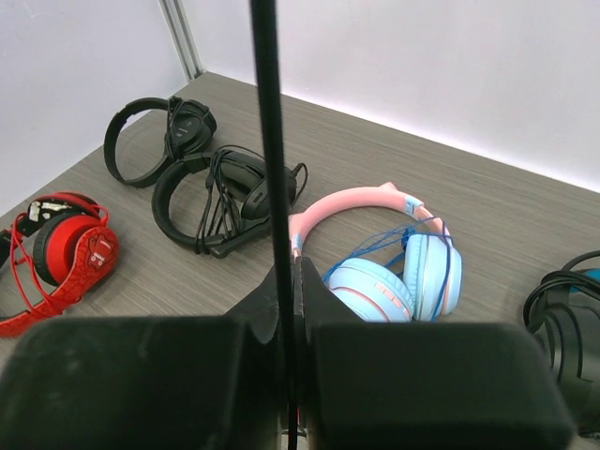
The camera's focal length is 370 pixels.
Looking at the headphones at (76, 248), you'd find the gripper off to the right in this shot.
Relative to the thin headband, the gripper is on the left.
